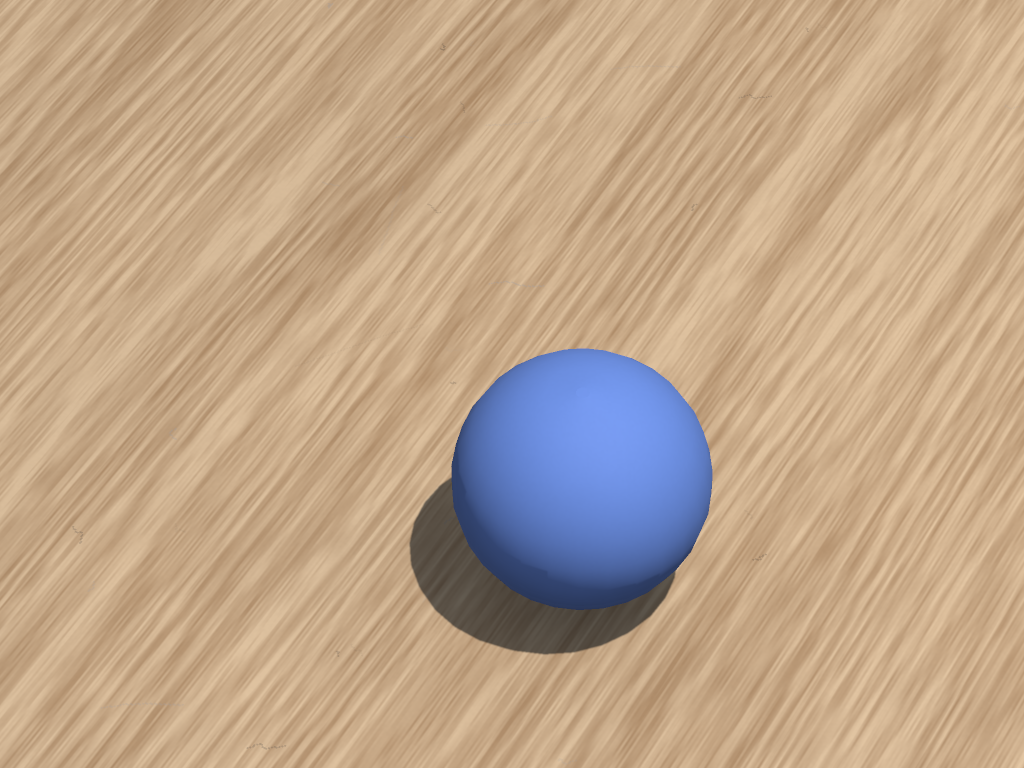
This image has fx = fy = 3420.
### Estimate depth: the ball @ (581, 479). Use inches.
23.3 inches

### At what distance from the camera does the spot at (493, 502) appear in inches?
23.6 inches

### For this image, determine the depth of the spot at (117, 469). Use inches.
25.6 inches

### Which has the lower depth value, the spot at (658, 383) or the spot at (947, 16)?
the spot at (658, 383)

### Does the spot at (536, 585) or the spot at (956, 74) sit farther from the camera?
the spot at (956, 74)

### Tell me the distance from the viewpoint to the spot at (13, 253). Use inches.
27.0 inches

